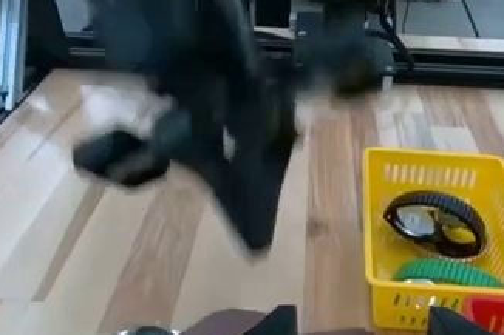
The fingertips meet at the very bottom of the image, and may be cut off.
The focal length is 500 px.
**Question:** If the gripper moves 17 inches in the direction it points, is it still short of the yellow basket at 472,176, or not? Format: JSON
**Answer:** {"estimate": false}

**Question:** Could you work out how far sideways the hand has to go to line up with the yellow basket at 472,176? In inches, please. Format: JSON Count right as positive.
**Answer:** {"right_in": 4.5}

